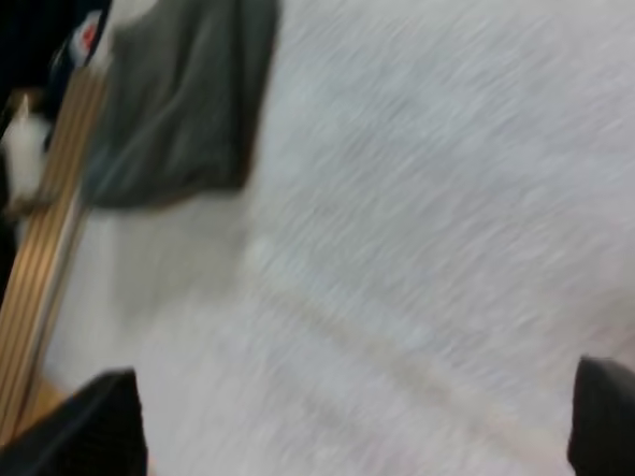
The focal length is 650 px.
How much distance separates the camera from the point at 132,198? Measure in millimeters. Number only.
448

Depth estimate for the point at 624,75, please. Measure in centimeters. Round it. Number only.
27

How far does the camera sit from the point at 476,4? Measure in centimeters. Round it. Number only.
33

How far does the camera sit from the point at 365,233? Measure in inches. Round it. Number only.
14

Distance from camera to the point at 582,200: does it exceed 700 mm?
No.

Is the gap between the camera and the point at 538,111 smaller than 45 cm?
Yes.

